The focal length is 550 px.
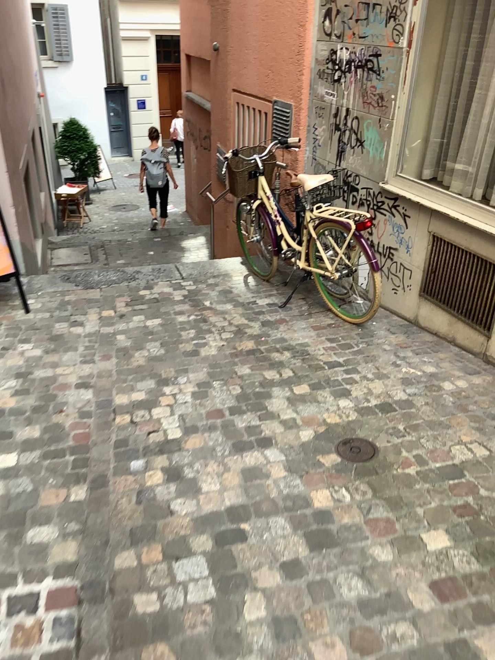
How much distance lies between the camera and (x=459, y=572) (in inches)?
69.0

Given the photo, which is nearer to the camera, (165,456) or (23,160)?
(165,456)

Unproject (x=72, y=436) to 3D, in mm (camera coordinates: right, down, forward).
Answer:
(-801, 519, 2523)

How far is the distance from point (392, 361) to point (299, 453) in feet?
3.38

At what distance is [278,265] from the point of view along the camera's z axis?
14.8 ft

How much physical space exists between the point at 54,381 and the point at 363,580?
196 centimetres

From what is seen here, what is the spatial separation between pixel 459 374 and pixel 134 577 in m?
1.99

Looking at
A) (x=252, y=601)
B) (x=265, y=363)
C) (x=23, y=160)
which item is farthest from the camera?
(x=23, y=160)

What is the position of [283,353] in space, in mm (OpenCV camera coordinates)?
(222, 181, 3277)

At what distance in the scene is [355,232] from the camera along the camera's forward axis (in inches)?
132

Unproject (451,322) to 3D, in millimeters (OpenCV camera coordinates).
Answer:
(1231, -3, 3299)

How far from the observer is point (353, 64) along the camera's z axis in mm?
3717

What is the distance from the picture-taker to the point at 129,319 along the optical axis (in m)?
3.81

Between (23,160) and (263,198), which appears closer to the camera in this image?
(263,198)

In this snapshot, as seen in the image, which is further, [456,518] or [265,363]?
[265,363]

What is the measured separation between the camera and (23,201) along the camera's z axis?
14.8 feet

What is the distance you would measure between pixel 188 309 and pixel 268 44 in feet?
7.47

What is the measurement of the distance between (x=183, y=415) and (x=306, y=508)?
2.82 feet

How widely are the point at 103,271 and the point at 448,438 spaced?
3.34m

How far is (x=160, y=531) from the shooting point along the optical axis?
1.97 meters

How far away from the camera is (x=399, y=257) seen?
3619mm

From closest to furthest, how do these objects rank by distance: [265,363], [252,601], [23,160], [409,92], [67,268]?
[252,601]
[265,363]
[409,92]
[23,160]
[67,268]

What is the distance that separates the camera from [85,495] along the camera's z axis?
216 centimetres
